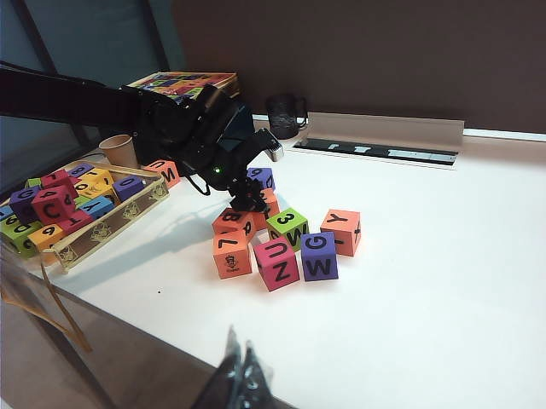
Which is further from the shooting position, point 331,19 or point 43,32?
point 43,32

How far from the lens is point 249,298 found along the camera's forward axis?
56.4 centimetres

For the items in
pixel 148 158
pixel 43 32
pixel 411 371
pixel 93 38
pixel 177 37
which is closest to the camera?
pixel 411 371

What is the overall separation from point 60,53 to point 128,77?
0.522 metres

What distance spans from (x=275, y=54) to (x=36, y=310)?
80.5 centimetres

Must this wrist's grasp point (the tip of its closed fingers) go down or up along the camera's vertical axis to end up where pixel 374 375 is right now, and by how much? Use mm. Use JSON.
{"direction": "down", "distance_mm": 156}

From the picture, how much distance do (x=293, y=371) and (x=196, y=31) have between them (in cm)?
93.6

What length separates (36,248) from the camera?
2.398 ft

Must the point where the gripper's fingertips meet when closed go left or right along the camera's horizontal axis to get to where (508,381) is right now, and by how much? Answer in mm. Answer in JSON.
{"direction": "right", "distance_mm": 250}

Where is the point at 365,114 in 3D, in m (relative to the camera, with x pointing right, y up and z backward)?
(0.213, 0.216, -0.945)

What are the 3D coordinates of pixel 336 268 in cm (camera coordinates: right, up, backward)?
(8.4, -9.4, -55.6)

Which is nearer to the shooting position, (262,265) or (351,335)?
(351,335)

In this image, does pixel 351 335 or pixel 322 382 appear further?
pixel 351 335

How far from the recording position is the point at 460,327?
0.467 metres

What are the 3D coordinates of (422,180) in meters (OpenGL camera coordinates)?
(0.276, 0.044, -0.741)

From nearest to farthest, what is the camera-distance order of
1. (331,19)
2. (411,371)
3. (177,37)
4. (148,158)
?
(411,371), (331,19), (148,158), (177,37)

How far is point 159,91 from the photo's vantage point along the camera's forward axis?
104.5 cm

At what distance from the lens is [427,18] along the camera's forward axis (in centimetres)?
75.8

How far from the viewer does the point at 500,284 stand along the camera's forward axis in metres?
0.511

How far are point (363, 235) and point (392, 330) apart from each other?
188 millimetres

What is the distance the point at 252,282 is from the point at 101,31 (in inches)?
108.99

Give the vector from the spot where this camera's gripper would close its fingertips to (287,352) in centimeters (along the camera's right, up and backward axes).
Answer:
(2.1, -14.7, -38.3)

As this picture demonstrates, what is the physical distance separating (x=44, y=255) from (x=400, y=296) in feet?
1.964

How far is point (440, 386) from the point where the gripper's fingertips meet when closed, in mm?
399

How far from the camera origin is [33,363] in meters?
1.483

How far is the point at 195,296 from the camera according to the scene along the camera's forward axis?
23.07 inches

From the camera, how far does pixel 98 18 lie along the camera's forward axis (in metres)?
2.682
